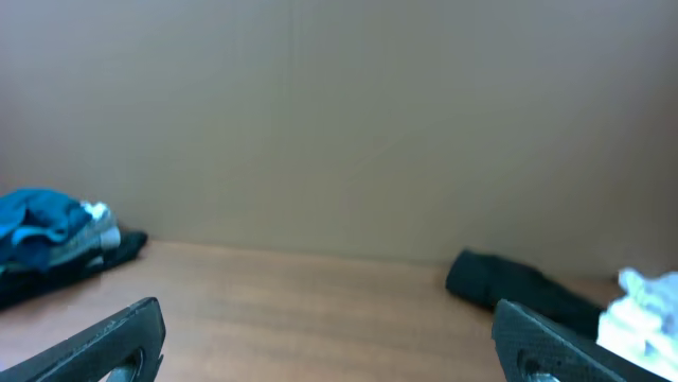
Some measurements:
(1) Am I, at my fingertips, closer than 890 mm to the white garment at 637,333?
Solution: yes
